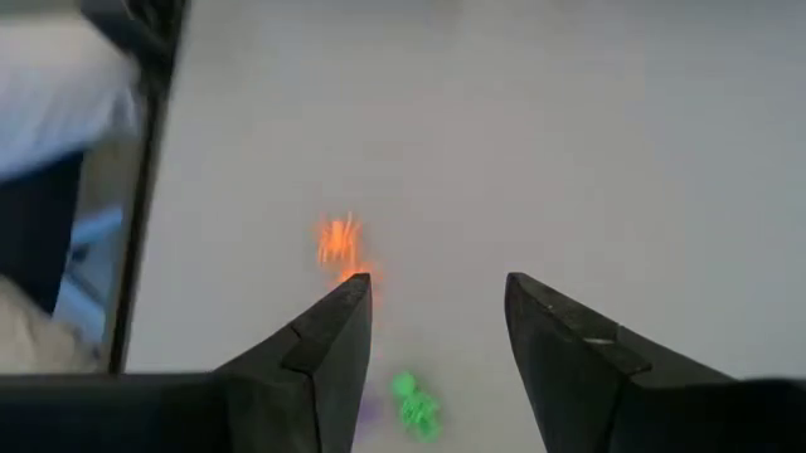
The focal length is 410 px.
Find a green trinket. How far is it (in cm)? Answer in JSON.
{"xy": [413, 405], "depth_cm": 21.8}
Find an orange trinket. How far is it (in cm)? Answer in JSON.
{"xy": [336, 242], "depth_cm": 23.9}
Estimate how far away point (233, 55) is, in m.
0.270
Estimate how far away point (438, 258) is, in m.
0.236
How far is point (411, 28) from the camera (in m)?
0.272
